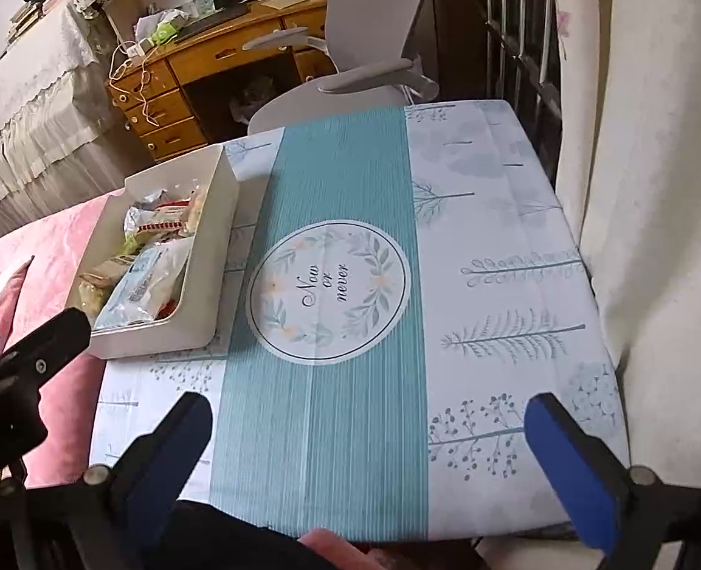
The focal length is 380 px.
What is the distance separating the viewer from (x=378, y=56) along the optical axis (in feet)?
2.85

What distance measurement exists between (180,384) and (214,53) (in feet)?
4.16

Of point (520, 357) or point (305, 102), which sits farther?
point (305, 102)

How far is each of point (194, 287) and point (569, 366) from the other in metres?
0.42

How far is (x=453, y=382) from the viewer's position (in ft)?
1.16

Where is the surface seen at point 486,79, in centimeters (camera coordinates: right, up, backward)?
(35.9, 55.2, -84.4)

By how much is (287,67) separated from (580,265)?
1735mm

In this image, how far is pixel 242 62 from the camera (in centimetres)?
118.7

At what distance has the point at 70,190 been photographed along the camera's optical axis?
1505 millimetres

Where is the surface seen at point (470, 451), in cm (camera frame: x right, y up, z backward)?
(11.2, -15.7, -31.3)

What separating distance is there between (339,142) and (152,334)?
0.42 metres

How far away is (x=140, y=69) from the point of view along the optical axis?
1140mm

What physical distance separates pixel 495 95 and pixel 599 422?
2.688ft

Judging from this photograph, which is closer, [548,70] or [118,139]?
[548,70]

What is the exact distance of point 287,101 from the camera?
1099mm

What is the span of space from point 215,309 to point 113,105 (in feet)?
5.04

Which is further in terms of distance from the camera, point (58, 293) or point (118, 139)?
point (118, 139)

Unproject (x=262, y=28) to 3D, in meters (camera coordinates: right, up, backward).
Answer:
(-0.322, 0.907, -1.070)

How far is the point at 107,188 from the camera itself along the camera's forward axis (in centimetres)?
153.4

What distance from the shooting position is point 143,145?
1523mm

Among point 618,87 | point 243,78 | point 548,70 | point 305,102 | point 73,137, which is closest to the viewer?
point 618,87

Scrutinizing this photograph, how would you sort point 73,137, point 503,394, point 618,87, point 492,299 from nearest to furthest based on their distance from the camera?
point 618,87 < point 503,394 < point 492,299 < point 73,137

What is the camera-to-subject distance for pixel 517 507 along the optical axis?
273 mm
